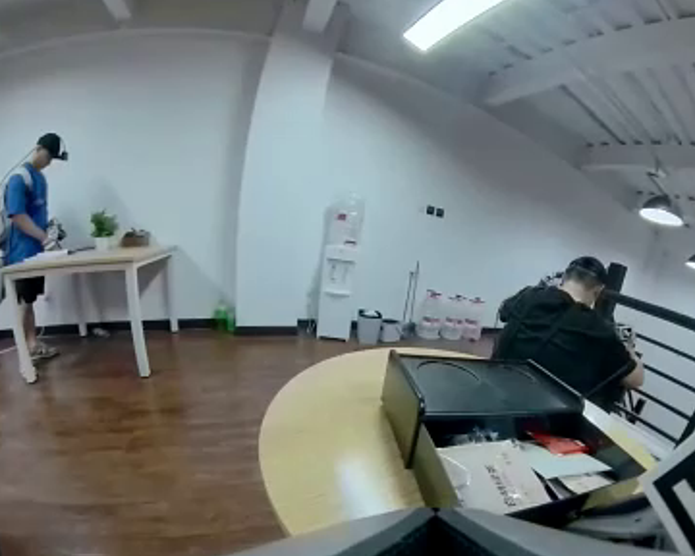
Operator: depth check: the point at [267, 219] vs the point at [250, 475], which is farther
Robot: the point at [267, 219]
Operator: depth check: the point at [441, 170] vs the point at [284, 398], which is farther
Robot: the point at [441, 170]
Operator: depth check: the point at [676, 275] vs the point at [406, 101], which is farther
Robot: the point at [676, 275]
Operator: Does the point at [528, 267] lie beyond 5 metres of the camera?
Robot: no
